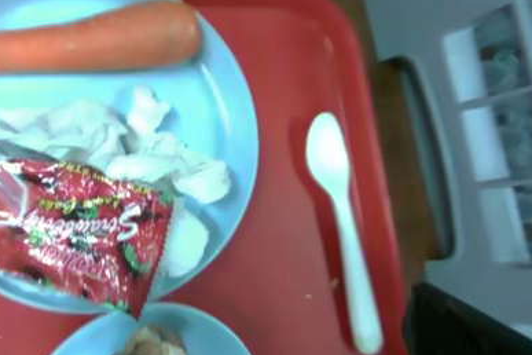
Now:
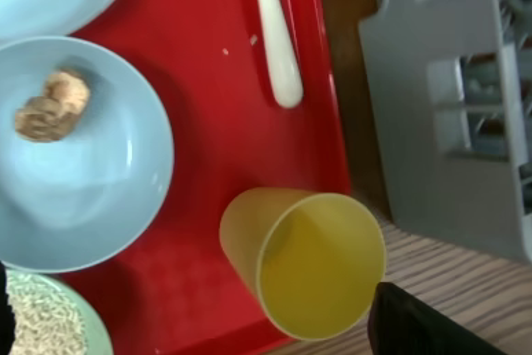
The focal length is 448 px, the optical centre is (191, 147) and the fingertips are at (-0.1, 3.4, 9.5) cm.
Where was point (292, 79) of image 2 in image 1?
[373, 327]
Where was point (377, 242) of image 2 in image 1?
out of view
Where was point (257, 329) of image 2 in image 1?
out of view
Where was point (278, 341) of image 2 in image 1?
out of view
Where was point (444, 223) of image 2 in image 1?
out of view
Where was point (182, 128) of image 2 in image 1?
out of view
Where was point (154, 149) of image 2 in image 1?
out of view
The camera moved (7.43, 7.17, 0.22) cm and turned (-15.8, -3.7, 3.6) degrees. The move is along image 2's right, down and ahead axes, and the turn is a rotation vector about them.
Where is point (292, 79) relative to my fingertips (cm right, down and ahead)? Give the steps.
Match in image 1: (373, 327)
Lens distortion: small
Without the rotation = (373, 327) rotated by (15.8, 3.7, -3.6) degrees = (401, 186)
Disparity in x = 401 − 292 = 109 px
Pixels from centre = 401 − 191 = 210 px
Depth = (focal length × move right − pixels from centre × move ahead) ÷ disparity = (448 × 7.43 − 210 × 0.22) ÷ 109 = (3328.64 − 46.2) ÷ 109 = 3282.44 ÷ 109 = 30.1 cm
Right of the camera = (x − centre x) × depth ÷ focal length = (292 − 191) × 30.1 ÷ 448 = 6.8 cm
Down from the camera = (y − centre y) × depth ÷ focal length = (79 − 147) × 30.1 ÷ 448 = -4.6 cm
From the fingertips = (right, down, depth) − fingertips = (6.8, -4.6, 30.1) − (-0.1, 3.4, 9.5) = (6.9, -8.0, 20.6) cm
If I closed now, would that point be between the fingertips? no
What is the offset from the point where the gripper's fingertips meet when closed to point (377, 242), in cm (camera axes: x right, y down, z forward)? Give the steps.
Match in image 1: out of view, so can't triangulate
Estimated depth ≈ 23.6 cm
Right of the camera = (x − centre x) × depth ÷ focal length = (377 − 191) × 23.6 ÷ 448 = 9.8 cm
Down from the camera = (y − centre y) × depth ÷ focal length = (242 − 147) × 23.6 ÷ 448 = 5.0 cm
From the fingertips = (right, down, depth) − fingertips = (9.8, 5.0, 23.6) − (-0.1, 3.4, 9.5) = (9.9, 1.6, 14.1) cm
If I closed now, would that point be between the fingertips? no
